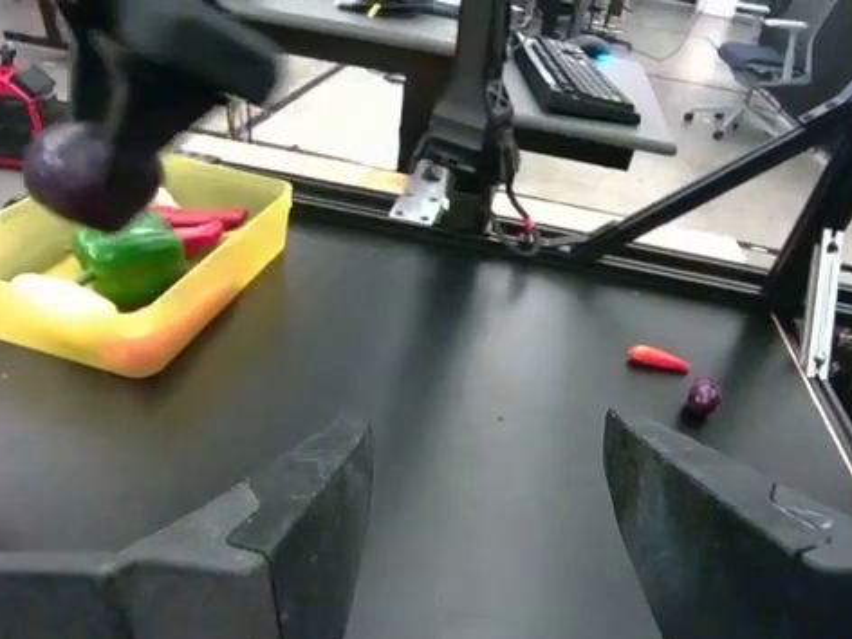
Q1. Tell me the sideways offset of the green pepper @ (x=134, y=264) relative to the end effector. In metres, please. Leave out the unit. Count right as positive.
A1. -0.253

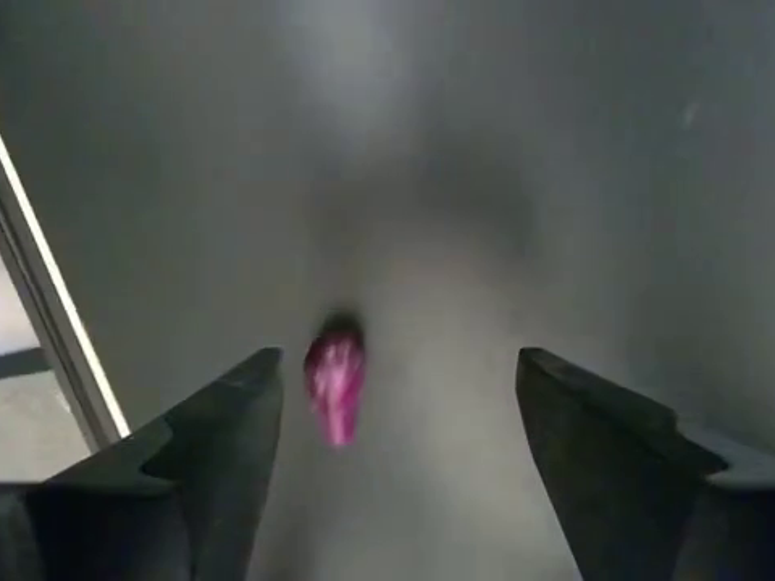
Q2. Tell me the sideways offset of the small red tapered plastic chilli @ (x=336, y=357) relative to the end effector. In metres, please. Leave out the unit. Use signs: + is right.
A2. -0.021

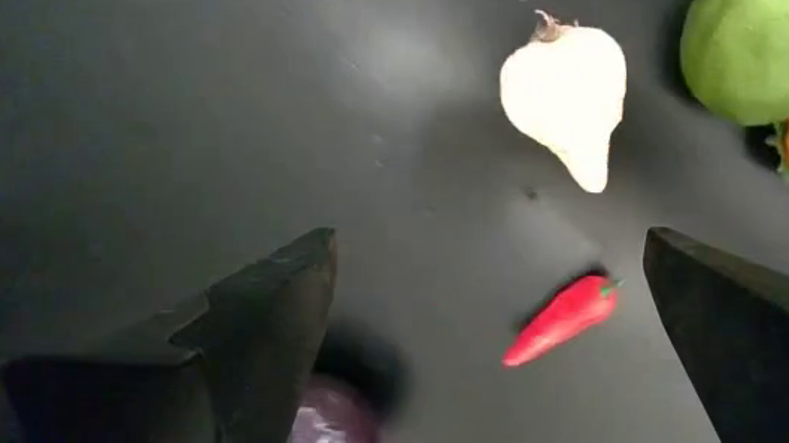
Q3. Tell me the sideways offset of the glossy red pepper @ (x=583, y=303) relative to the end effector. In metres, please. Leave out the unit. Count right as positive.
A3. 0.040

